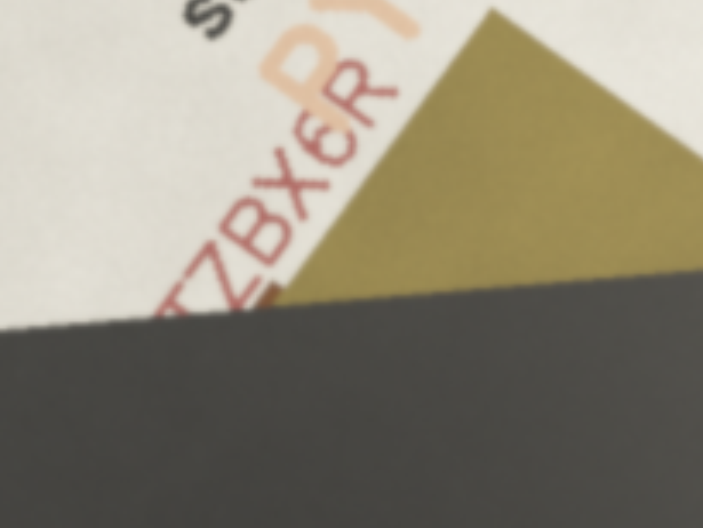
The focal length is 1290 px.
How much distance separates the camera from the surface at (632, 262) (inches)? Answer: It's roughly 5.4 inches from the lens.
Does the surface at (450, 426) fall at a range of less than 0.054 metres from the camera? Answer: No.
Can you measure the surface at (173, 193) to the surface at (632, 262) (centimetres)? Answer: The distance is about 4.8 centimetres.
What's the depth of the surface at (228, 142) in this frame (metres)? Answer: It's about 0.135 metres away.
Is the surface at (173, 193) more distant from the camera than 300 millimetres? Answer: No.
